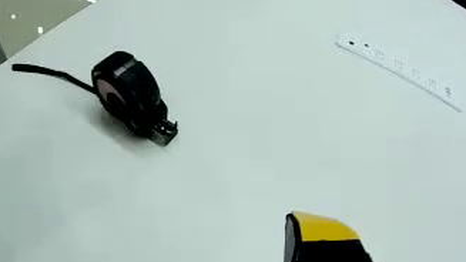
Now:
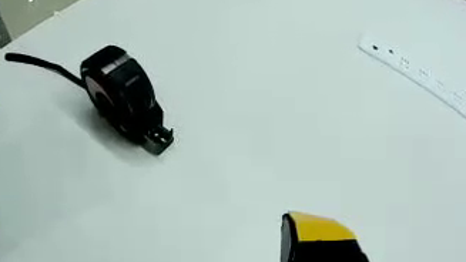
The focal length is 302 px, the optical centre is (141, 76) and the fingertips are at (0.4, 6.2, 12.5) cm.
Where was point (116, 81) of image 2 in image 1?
[126, 82]
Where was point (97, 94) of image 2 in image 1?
[109, 95]
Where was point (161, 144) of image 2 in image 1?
[167, 136]
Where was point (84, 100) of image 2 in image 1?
[93, 102]
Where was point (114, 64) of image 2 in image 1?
[124, 67]
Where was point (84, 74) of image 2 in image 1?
[96, 77]
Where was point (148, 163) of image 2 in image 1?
[156, 154]
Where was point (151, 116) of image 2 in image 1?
[158, 111]
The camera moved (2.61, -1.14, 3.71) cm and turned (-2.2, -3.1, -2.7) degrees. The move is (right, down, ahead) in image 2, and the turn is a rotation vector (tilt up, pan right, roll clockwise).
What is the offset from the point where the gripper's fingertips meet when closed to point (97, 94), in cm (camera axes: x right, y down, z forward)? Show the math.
Same point in image 1: (109, 95)
Lens distortion: small
Without the rotation = (109, 95) rotated by (2.2, 3.1, 2.7) degrees = (125, 82)
Disparity in x = 125 - 97 = 28 px
Pixels from centre = 125 - 141 = -16 px
Depth = (focal length · move right - pixels from centre · move ahead) / disparity = (302 · 2.61 - (-16) · 3.71) / 28 = (788.22 - (-59.36)) / 28 = 847.58 / 28 = 30.3 cm
Right of the camera = (x - centre x) · depth / focal length = (97 - 141) · 30.3 / 302 = -4.4 cm
Down from the camera = (y - centre y) · depth / focal length = (94 - 76) · 30.3 / 302 = 1.8 cm
Offset = (right, down, depth) - fingertips = (-4.4, 1.8, 30.3) - (0.4, 6.2, 12.5) = (-4.8, -4.4, 17.8) cm
Is that point where the fingertips would close? no
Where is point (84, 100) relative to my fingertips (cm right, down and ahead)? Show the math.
Same point in image 1: (93, 102)
Lens distortion: small
Without the rotation = (93, 102) rotated by (2.2, 3.1, 2.7) degrees = (109, 88)
Disparity in x = 109 - 84 = 25 px
Pixels from centre = 109 - 141 = -32 px
Depth = (focal length · move right - pixels from centre · move ahead) / disparity = (302 · 2.61 - (-32) · 3.71) / 25 = (788.22 - (-118.72)) / 25 = 906.94 / 25 = 36.3 cm
Right of the camera = (x - centre x) · depth / focal length = (84 - 141) · 36.3 / 302 = -6.9 cm
Down from the camera = (y - centre y) · depth / focal length = (100 - 76) · 36.3 / 302 = 2.9 cm
Offset = (right, down, depth) - fingertips = (-6.9, 2.9, 36.3) - (0.4, 6.2, 12.5) = (-7.3, -3.3, 23.8) cm
Is that point where the fingertips would close? no
